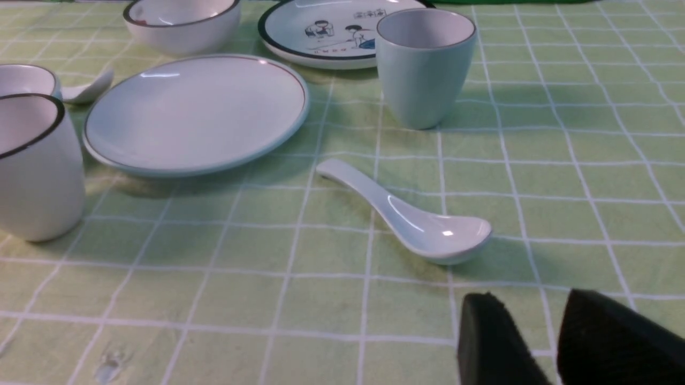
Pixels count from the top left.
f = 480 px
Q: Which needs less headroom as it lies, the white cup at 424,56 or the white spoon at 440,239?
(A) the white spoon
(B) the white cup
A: (A) the white spoon
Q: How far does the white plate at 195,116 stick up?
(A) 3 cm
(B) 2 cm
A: (B) 2 cm
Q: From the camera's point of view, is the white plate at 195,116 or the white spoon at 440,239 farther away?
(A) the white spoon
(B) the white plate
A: (B) the white plate
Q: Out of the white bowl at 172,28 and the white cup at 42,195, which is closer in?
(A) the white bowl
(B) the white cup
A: (B) the white cup
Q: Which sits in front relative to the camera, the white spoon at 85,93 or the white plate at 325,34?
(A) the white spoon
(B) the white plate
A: (A) the white spoon
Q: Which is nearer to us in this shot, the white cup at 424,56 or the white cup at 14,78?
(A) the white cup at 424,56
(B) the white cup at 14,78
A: (A) the white cup at 424,56
